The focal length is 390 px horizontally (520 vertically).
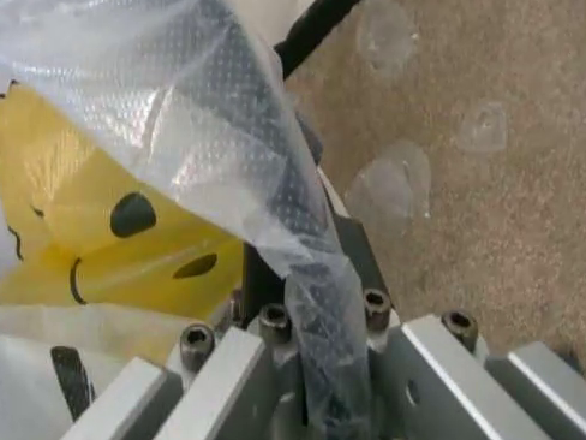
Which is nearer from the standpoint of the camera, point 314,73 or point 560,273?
point 560,273

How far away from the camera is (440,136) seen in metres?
0.45

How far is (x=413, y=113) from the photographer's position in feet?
1.54

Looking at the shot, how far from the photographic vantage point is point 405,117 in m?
0.48

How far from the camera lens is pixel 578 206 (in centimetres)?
37.8

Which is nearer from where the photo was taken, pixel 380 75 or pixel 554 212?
pixel 554 212

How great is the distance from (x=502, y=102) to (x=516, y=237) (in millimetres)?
105

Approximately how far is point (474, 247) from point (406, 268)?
7.3cm

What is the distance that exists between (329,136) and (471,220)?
0.19 metres

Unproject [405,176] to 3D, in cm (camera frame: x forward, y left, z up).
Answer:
(47.1, -13.0, 3.9)

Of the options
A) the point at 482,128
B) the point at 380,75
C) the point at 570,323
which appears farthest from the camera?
the point at 380,75

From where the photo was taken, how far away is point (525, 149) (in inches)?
15.97

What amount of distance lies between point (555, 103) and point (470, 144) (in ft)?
0.25

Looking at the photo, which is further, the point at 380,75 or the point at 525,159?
the point at 380,75

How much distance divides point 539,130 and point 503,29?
90mm

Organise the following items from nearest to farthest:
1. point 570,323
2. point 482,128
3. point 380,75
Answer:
point 570,323 < point 482,128 < point 380,75

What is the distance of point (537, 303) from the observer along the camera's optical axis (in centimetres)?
38.7

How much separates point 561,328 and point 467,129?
6.60 inches

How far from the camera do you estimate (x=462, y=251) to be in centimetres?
42.9

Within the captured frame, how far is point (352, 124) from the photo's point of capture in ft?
1.70

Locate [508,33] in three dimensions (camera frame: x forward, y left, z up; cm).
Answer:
(42.3, -22.2, 14.5)

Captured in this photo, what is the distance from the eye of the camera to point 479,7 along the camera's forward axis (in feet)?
1.45

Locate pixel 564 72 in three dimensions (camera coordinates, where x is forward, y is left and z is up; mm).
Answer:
(393, -256, 105)
